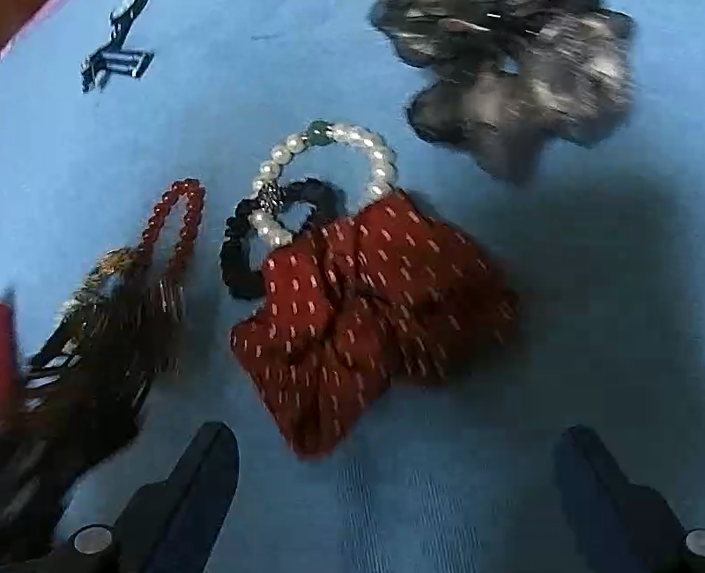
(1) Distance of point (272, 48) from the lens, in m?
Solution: 0.299 m from the camera.
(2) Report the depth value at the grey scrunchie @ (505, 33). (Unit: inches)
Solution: Somewhere near 6.9 in.
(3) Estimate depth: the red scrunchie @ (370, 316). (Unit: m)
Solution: Roughly 0.172 m.
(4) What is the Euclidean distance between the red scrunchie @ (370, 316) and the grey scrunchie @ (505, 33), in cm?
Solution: Close to 11.2 cm.
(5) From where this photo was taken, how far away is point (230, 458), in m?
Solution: Around 0.110 m.
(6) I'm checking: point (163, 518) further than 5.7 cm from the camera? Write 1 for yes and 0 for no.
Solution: 1
